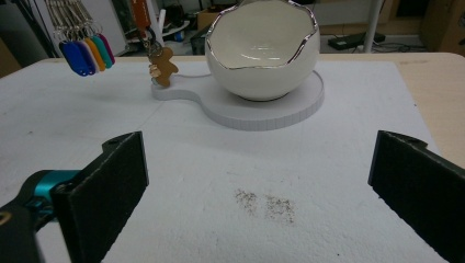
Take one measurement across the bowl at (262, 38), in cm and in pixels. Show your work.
True size ≈ 12.4 cm
Edges: (205, 50), (318, 50)
Apparent size = 318 − 205 = 113 px
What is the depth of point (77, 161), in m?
0.271
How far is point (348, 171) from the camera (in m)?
0.212
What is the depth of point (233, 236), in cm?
17.8
